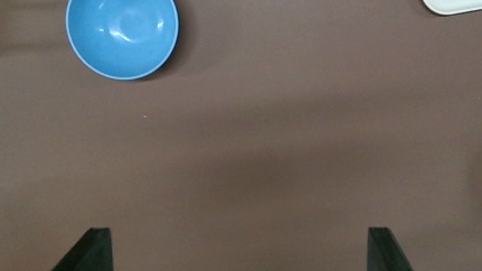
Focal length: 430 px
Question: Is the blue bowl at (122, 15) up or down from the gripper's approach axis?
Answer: up

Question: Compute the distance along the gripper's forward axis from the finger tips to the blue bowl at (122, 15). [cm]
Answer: ~39.5 centimetres

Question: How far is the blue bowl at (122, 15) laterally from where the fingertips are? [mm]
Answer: 176 millimetres to the left

